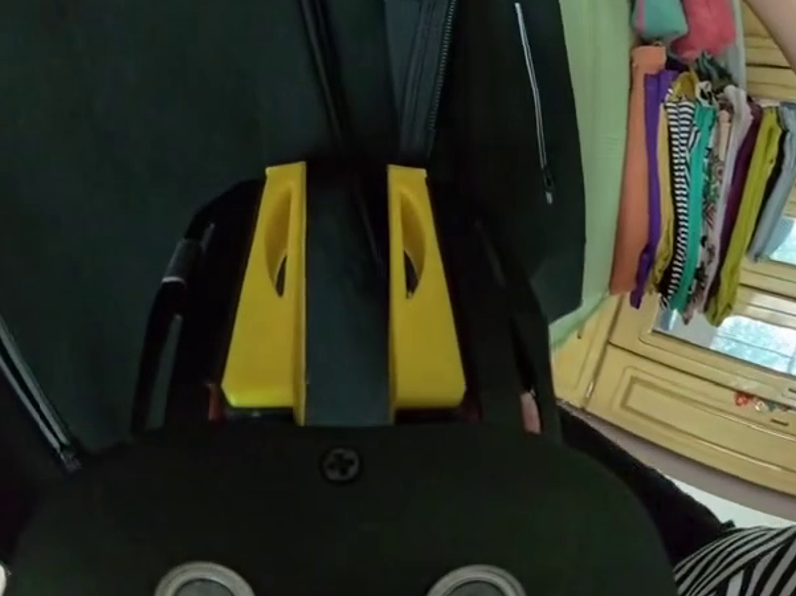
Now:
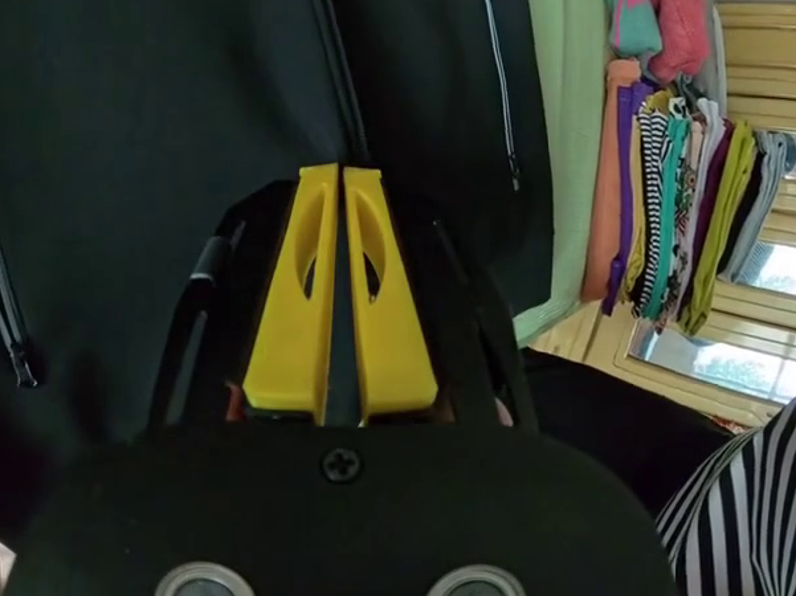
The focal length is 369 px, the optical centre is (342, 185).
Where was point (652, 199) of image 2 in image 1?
[680, 190]
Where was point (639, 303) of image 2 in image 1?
[666, 295]
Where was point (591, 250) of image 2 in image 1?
[619, 243]
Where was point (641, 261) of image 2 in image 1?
[669, 252]
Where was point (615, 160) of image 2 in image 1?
[642, 151]
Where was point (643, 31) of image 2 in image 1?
[667, 14]
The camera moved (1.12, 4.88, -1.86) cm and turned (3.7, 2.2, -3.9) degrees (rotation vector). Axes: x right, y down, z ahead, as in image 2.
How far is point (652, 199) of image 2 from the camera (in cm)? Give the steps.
In image 1: (680, 190)
Lens distortion: too large to triangulate
Depth by eye ≈ 46.4 cm
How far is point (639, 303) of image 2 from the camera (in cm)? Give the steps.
In image 1: (666, 295)
Lens distortion: too large to triangulate
Depth by eye ≈ 48.1 cm
